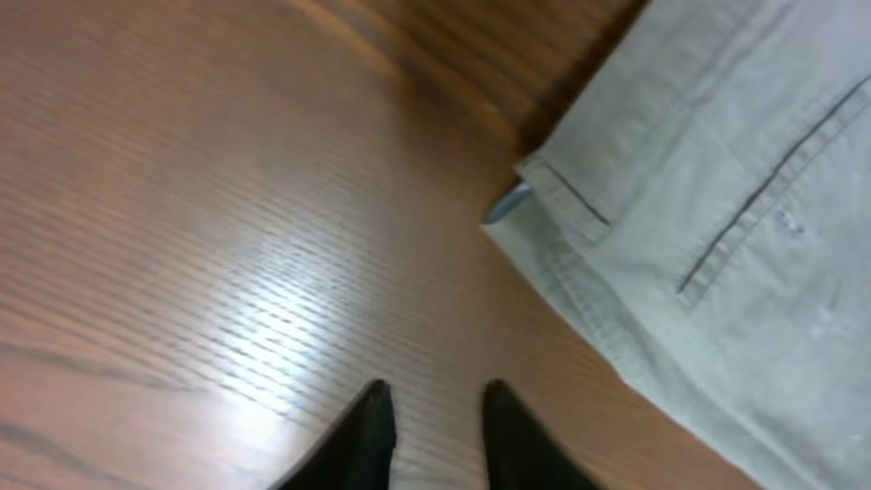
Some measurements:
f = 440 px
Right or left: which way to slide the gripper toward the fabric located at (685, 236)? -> right
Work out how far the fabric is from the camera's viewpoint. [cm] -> approximately 23 centimeters
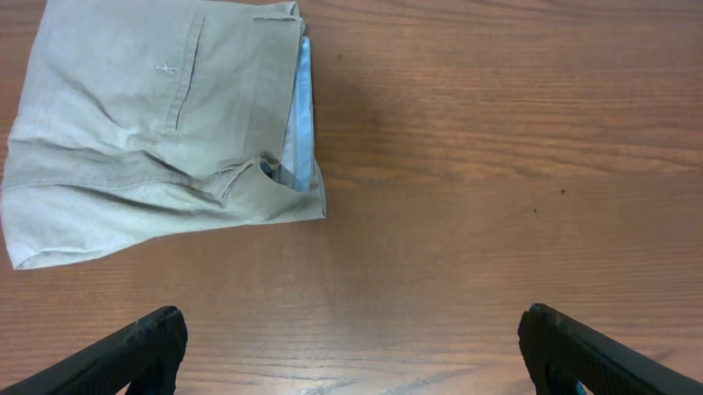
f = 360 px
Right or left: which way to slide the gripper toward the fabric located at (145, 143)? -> left
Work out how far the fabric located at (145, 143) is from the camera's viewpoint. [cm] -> approximately 34 centimeters
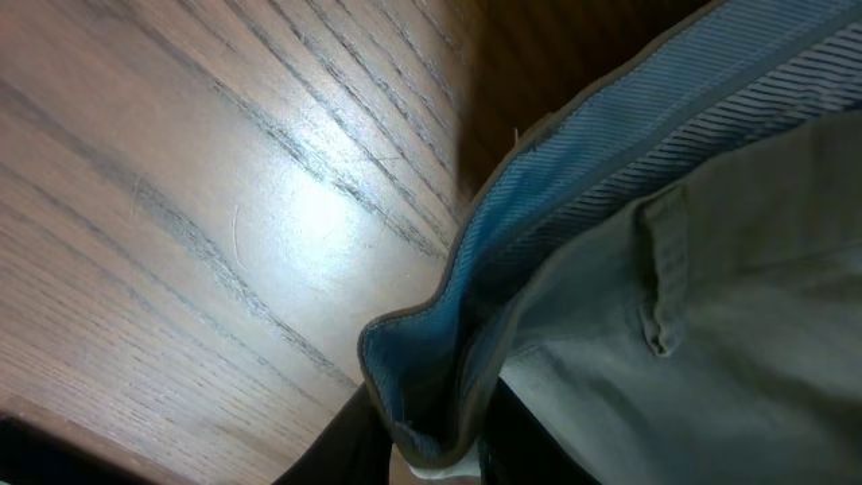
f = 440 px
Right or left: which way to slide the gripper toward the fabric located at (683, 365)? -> right
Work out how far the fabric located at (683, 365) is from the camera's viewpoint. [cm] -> approximately 14 centimeters
